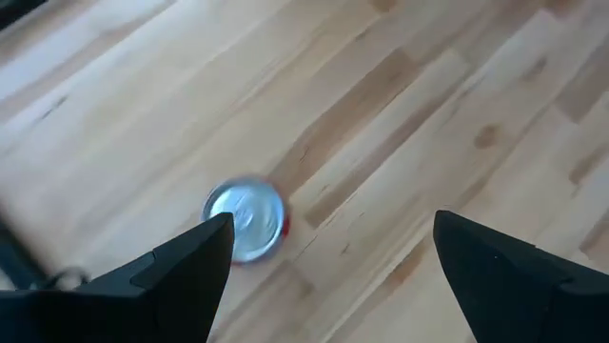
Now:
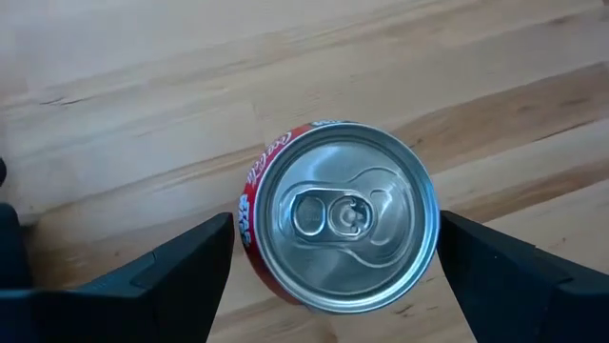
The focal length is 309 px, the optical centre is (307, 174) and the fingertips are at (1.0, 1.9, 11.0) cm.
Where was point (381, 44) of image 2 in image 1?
[260, 101]
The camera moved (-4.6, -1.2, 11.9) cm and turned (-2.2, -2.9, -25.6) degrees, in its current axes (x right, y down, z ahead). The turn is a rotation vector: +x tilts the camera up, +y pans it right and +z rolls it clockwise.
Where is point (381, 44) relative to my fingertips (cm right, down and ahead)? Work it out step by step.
In image 1: (260, 101)
Lens distortion: small
With the camera's turn undone = (260, 101) rotated by (2.2, 2.9, 25.6) degrees = (314, 79)
Disparity in x = 314 − 381 = -67 px
Pixels from centre = 314 − 307 = 7 px
Depth = (focal length × move right − pixels from centre × move ahead) ÷ disparity = (309 × (-4.6) − 7 × 11.9) ÷ (-67) = (-1421.4 − 83.3) ÷ (-67) = -1504.7 ÷ (-67) = 22.5 cm
Right of the camera = (x − centre x) × depth ÷ focal length = (381 − 307) × 22.5 ÷ 309 = 5.4 cm
Down from the camera = (y − centre y) × depth ÷ focal length = (44 − 174) × 22.5 ÷ 309 = -9.5 cm
Offset = (right, down, depth) − fingertips = (5.4, -9.5, 22.5) − (1.0, 1.9, 11.0) = (4.4, -11.4, 11.5) cm
If I closed now, would that point be between the fingertips? no
